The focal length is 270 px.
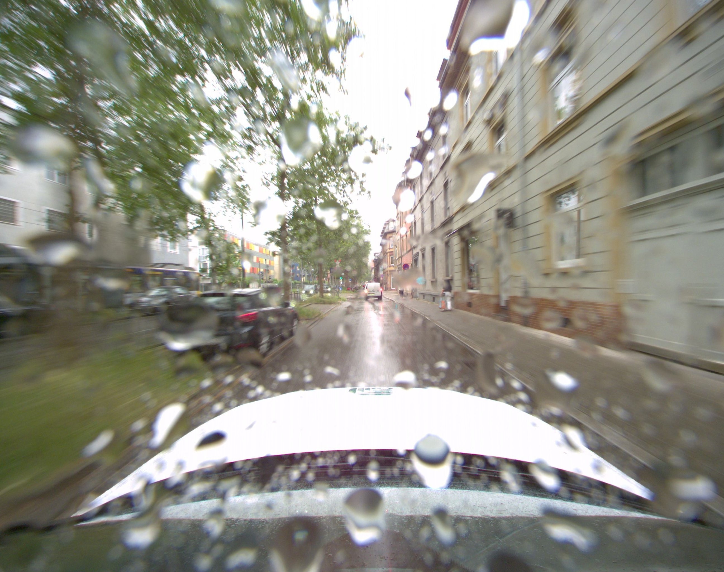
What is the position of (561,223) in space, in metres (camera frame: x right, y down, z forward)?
(4.97, -1.53, 6.91)

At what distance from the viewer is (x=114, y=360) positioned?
370cm

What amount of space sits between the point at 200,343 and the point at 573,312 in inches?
304

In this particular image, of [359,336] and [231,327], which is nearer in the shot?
[231,327]

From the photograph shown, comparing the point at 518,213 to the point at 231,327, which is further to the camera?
the point at 518,213

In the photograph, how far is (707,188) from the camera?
382 centimetres

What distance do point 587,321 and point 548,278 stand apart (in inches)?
62.0

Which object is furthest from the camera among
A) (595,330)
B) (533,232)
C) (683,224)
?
(533,232)

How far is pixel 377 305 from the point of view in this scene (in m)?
27.3

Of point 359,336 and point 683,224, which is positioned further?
point 359,336

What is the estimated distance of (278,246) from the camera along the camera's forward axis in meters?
14.6

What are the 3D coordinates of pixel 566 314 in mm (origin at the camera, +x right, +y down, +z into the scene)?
(4534, 665, 6147)

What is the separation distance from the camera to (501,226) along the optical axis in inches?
320

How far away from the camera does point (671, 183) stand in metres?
4.30

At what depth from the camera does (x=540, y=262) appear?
7.14 m

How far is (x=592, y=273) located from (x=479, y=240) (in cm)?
559

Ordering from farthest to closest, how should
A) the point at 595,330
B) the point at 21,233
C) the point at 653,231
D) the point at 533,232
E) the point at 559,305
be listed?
1. the point at 21,233
2. the point at 533,232
3. the point at 559,305
4. the point at 595,330
5. the point at 653,231

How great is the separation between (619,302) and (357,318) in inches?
347

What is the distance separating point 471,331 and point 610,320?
11.4 feet

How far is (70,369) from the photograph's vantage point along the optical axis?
287 centimetres

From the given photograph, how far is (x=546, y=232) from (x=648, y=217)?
2292mm

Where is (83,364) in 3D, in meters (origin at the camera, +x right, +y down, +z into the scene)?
(-2.98, 0.83, 2.85)

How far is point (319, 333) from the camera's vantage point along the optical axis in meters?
8.51
